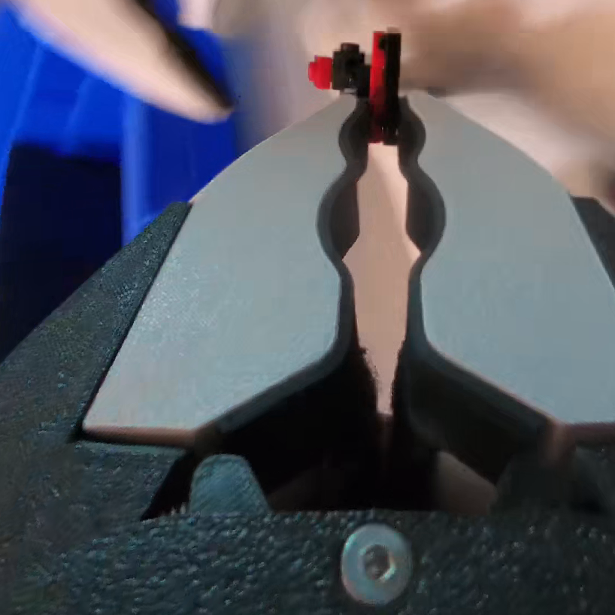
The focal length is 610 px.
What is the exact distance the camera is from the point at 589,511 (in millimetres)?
65

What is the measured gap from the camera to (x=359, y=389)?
0.628 feet

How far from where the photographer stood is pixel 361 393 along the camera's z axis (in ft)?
0.62

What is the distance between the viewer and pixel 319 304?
8.1 cm

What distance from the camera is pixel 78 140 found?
378 mm
